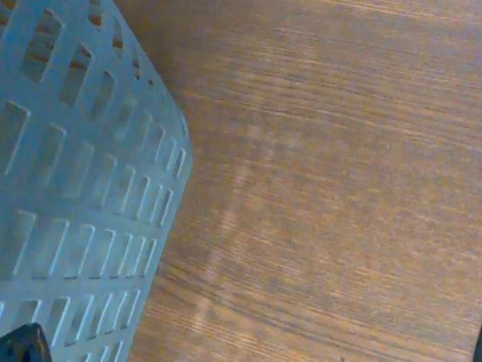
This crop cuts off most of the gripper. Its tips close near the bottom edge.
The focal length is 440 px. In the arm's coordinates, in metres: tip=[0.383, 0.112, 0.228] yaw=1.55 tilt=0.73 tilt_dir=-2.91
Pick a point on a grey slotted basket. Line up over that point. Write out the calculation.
Grey slotted basket: pixel (14, 144)
Going straight down, the gripper lands at: (335, 316)
Offset right in the image ≈ -0.099 m
Offset up in the image ≈ 0.064 m
Image right, in the arm's axes = (cos(yaw), sin(yaw)) = (cos(1.55), sin(1.55)) = (0.021, 1.000)
Image up, in the arm's axes = (-sin(yaw), cos(yaw)) = (-1.000, 0.021)
Move = offset right * image right + offset up * image up = -0.099 * (0.021, 1.000) + 0.064 * (-1.000, 0.021) = (-0.066, -0.098) m
Target = tip + move = (0.383, 0.112) + (-0.066, -0.098) = (0.317, 0.014) m
Length of the move = sqrt((-0.066)^2 + (-0.098)^2) = 0.118 m
Lined up before the move (within 0.02 m)? 0.118 >= 0.02, so no
